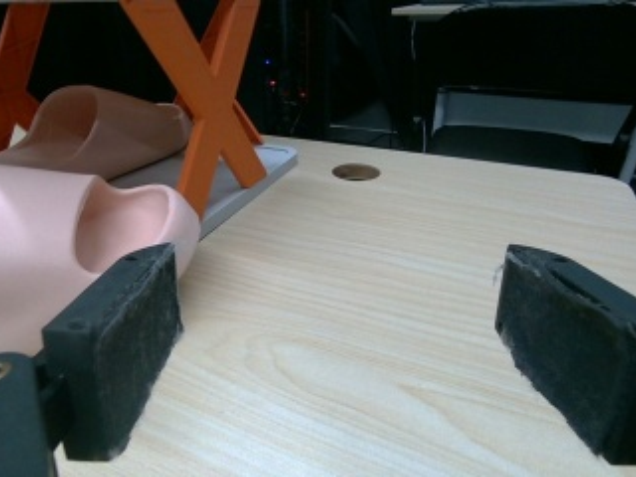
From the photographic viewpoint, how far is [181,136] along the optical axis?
467 millimetres

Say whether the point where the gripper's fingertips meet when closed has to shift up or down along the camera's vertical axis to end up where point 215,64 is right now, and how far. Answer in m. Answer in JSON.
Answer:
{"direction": "up", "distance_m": 0.129}

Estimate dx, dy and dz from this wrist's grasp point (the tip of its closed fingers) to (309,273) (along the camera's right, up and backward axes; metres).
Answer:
(-0.010, -0.017, -0.174)

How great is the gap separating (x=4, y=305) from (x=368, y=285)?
0.20m

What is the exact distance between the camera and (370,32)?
211.5 cm

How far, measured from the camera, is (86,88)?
385 millimetres

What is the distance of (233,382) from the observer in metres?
0.21

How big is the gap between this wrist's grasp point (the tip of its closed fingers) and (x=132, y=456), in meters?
0.13

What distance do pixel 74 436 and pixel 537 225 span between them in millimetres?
358

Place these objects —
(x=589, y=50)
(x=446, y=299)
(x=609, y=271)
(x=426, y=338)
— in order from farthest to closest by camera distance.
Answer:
1. (x=589, y=50)
2. (x=609, y=271)
3. (x=446, y=299)
4. (x=426, y=338)

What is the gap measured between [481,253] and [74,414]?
0.29 metres

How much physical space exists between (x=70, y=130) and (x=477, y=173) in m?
0.41

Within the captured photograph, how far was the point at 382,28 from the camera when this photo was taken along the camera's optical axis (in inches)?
83.00

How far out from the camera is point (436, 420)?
7.47 inches

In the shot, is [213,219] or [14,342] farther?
[213,219]

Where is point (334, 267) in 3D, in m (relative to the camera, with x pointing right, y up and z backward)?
(0.011, -0.020, -0.294)

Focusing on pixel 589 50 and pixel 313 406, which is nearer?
pixel 313 406

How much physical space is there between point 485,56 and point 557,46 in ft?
0.42

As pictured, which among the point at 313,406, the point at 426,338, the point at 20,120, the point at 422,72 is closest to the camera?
the point at 313,406

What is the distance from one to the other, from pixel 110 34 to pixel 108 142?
1591 millimetres

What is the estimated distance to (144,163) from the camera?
0.43m

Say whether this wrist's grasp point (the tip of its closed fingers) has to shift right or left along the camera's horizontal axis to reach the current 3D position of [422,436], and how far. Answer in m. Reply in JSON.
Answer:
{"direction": "right", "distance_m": 0.040}

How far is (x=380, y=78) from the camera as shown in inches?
86.81

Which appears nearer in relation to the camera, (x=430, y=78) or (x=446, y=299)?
(x=446, y=299)

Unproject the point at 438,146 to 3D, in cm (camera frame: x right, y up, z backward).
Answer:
(32.9, 25.4, -119.9)

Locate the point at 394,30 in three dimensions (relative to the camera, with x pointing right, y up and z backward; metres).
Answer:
(0.369, 1.007, -2.102)

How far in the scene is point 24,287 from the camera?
0.639 feet
